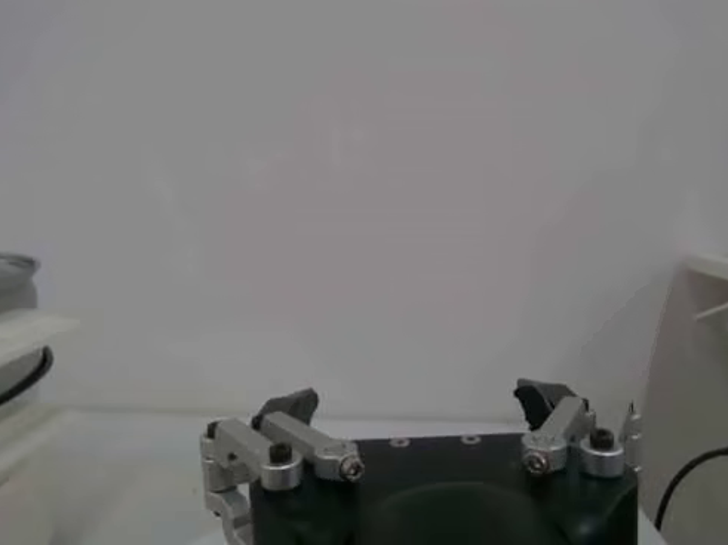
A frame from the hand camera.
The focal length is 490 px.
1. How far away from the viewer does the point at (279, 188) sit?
approximately 576 mm
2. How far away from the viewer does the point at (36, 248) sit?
approximately 616 mm
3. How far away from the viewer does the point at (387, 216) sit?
approximately 569 mm
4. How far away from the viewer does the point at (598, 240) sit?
approximately 549 mm
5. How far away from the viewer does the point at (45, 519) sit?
approximately 380 mm
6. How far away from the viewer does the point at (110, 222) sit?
approximately 603 mm
